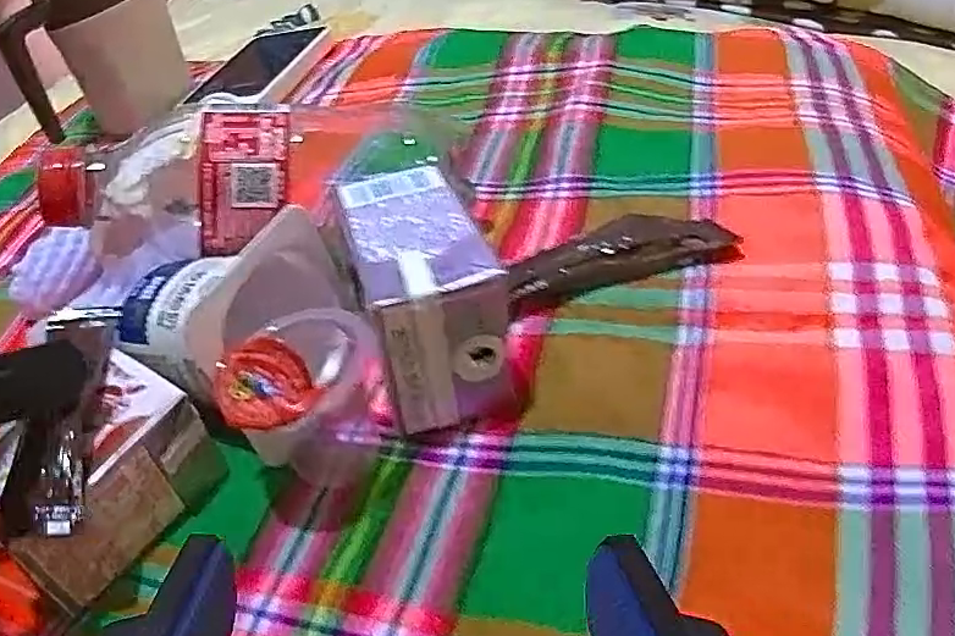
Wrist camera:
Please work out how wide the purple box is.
The real-world width of the purple box is close to 3.6 cm.
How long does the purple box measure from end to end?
Measured end to end, the purple box is approximately 8.0 cm.
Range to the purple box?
From the viewpoint of this photo, the purple box is 19.3 cm away.
